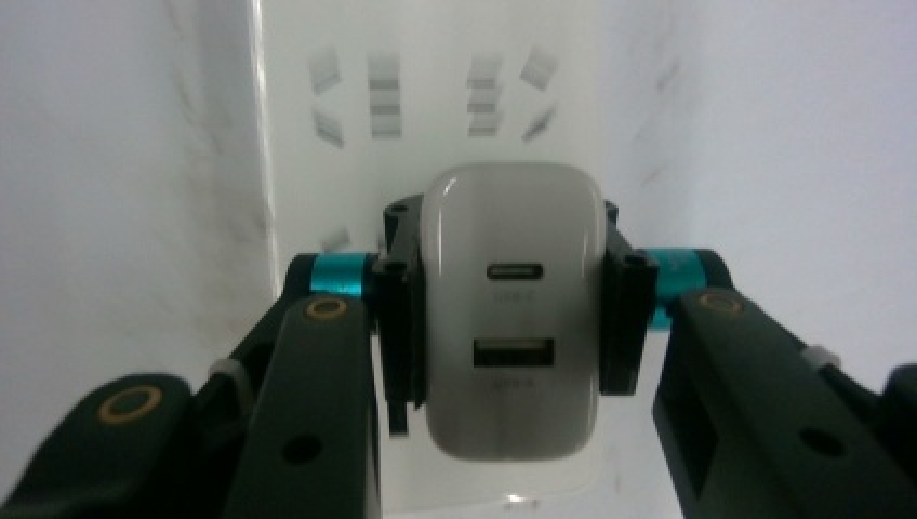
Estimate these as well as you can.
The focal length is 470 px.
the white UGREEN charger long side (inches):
2
